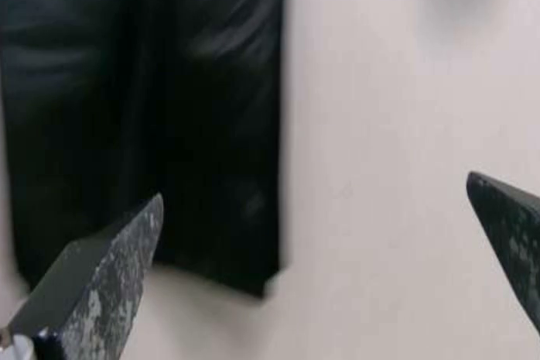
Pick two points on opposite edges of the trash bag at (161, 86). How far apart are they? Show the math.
Real size ≈ 23.6 cm
Edge pixels: (1, 86), (279, 86)
Size in the image = 279 - 1 = 278 px
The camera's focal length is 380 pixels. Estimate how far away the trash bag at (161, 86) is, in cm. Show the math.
Depth = focal length × real size / size in the image = 380 × 23.6 / 278 = 32.3 cm
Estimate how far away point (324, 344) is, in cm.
42.4
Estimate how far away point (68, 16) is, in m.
0.330
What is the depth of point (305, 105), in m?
0.403
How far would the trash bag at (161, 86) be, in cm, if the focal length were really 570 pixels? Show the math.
Depth = focal length × real size / size in the image = 570 × 23.6 / 278 = 48.4 cm
